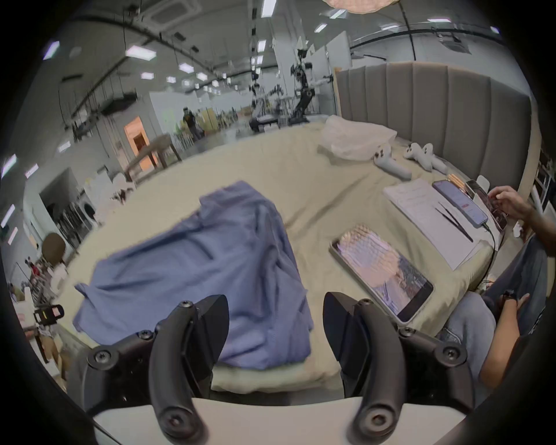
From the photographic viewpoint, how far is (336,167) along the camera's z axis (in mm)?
405

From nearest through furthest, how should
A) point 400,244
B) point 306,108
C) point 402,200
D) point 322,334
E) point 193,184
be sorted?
point 322,334, point 400,244, point 402,200, point 193,184, point 306,108

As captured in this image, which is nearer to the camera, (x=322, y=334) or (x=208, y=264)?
(x=322, y=334)

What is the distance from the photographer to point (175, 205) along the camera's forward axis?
1.483 ft

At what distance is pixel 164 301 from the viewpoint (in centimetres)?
20.0

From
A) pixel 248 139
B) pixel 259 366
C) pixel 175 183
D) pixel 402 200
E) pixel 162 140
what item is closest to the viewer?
pixel 259 366

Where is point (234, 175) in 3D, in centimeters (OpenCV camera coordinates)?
(-14.1, -15.4, 50.8)

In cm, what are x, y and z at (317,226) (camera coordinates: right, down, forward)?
(6.4, 0.7, 26.6)

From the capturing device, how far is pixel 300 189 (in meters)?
0.360

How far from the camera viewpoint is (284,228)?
0.263 meters

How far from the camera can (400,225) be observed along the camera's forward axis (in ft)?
0.732

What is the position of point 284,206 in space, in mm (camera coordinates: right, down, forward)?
(12, -33, 326)

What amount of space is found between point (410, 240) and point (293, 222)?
7.80 inches

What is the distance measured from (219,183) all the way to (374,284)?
1.563 feet

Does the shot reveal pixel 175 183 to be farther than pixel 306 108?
No

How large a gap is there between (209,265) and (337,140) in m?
0.466

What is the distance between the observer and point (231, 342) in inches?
5.65

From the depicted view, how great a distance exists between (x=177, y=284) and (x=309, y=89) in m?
2.880

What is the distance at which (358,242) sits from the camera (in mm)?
220

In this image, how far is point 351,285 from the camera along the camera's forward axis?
181 mm

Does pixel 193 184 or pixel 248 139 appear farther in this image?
pixel 248 139

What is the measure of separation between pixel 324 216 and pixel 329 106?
383.7 centimetres

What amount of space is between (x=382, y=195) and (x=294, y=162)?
282 millimetres
